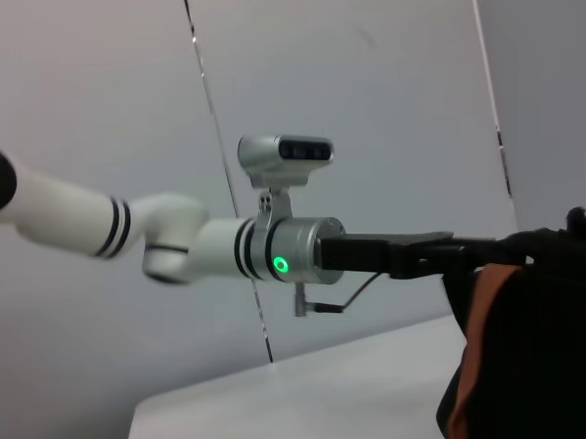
the surface at (190, 329) depth (from camera): 844 mm.
viewer distance to the surface at (228, 73): 819 mm.
the surface at (573, 10) depth: 713 mm.
camera depth of the surface at (451, 351): 765 mm.
distance from camera to the surface at (419, 326): 876 mm.
camera depth of the surface at (327, 401): 697 mm.
